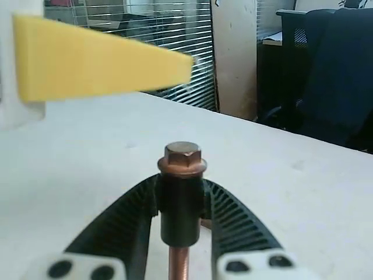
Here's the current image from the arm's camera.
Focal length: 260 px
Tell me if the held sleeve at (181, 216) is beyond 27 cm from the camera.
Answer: No
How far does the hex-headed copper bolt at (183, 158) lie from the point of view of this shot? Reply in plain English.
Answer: Seen from the camera, the hex-headed copper bolt at (183, 158) lies at a depth of 11.5 cm.
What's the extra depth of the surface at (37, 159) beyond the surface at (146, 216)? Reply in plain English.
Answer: How much farther the surface at (37, 159) is than the surface at (146, 216) from the camera: 31.0 cm.
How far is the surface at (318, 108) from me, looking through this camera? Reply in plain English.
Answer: The surface at (318, 108) has a depth from the camera of 67.6 cm.
